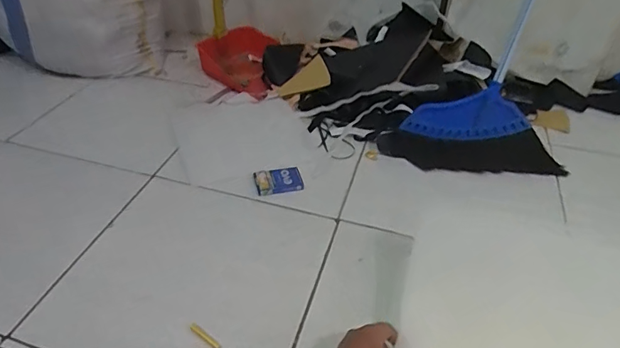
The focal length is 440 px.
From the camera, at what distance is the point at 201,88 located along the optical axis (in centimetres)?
120.2

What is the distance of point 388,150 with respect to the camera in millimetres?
990

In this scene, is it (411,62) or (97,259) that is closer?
(97,259)

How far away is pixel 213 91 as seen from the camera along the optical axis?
47.86 inches

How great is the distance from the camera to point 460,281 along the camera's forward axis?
0.685m

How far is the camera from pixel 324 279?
2.368 ft

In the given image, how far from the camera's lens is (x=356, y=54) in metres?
1.253

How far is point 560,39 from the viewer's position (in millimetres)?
1130

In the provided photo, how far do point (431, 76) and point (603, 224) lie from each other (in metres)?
0.525

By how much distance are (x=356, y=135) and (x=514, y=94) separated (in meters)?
0.453

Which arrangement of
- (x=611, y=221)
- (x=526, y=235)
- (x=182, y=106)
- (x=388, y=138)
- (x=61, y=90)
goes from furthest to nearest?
(x=61, y=90), (x=182, y=106), (x=388, y=138), (x=611, y=221), (x=526, y=235)

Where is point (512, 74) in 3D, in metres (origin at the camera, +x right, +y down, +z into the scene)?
(0.521, -0.258, 1.193)

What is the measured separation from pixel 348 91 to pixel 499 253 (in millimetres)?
574

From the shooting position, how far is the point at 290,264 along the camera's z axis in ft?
2.451

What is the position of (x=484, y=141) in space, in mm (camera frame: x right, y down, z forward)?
(362, -68, 956)

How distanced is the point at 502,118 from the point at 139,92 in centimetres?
87.6

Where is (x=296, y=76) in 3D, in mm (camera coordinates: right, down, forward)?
(-37, -258, 1183)

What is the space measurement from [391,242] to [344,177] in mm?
193

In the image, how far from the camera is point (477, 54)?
115.6 cm

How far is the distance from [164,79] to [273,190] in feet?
1.946

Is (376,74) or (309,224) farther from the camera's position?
(376,74)

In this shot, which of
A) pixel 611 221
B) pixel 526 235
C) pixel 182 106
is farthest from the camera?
pixel 182 106

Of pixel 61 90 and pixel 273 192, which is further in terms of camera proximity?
pixel 61 90
